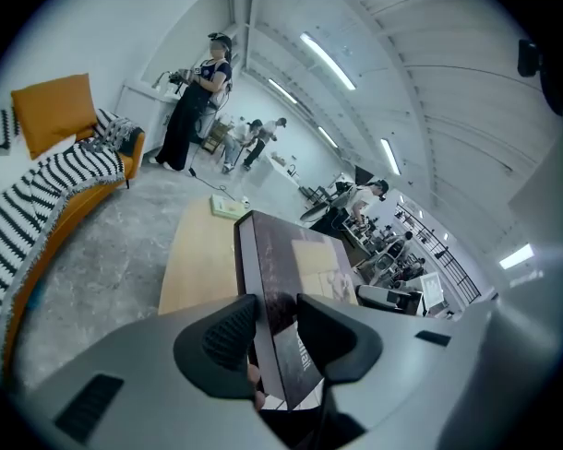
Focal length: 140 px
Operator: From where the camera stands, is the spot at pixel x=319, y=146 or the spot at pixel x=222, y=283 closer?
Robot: The spot at pixel x=222, y=283.
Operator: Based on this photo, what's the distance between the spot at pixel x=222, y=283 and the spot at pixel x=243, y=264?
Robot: 48.4 cm.
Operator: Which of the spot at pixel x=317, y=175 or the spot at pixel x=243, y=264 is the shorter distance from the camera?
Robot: The spot at pixel x=243, y=264.
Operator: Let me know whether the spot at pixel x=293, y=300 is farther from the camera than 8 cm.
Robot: Yes.
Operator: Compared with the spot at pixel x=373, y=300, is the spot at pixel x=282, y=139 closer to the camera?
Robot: No.
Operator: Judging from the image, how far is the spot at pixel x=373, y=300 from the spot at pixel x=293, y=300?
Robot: 18.7 cm.
